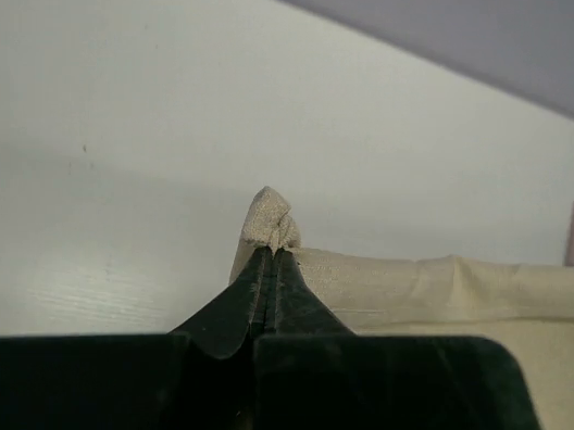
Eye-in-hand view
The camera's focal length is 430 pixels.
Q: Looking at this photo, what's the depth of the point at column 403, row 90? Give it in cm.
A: 61.3 cm
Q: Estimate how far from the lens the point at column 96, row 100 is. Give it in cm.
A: 46.7 cm
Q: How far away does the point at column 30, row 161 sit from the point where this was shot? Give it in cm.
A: 42.8 cm
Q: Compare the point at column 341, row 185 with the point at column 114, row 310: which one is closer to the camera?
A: the point at column 114, row 310
